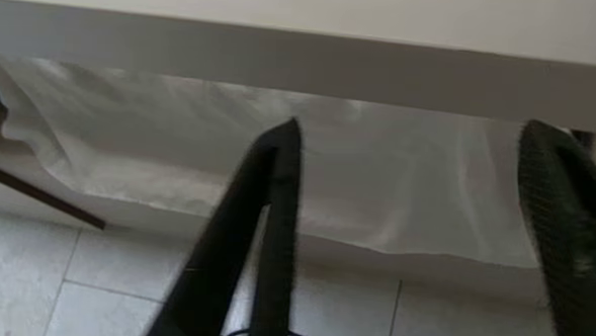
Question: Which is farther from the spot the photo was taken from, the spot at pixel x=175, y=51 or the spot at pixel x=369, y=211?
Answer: the spot at pixel x=369, y=211

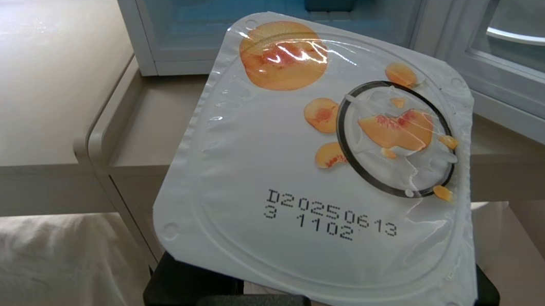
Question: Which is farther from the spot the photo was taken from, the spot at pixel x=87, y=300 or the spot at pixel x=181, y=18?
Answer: the spot at pixel x=87, y=300

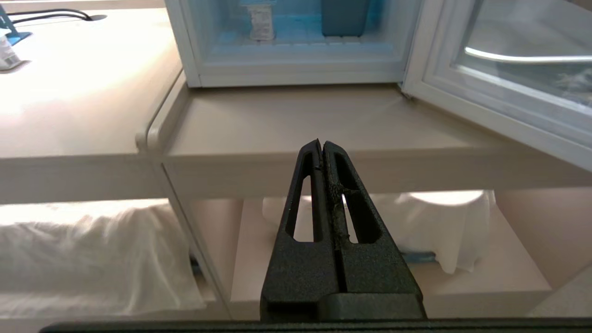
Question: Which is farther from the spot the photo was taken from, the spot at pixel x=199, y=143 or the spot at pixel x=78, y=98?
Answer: the spot at pixel x=78, y=98

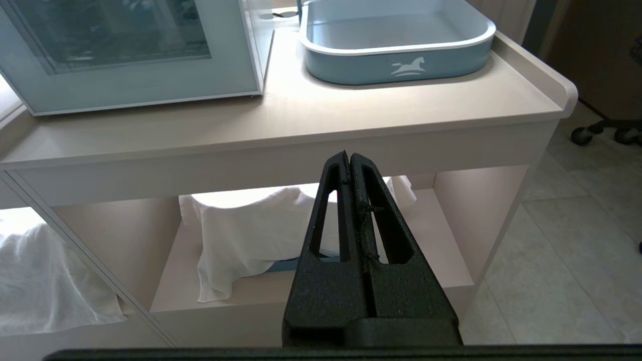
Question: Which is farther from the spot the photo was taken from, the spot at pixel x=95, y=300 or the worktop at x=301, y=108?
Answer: the spot at pixel x=95, y=300

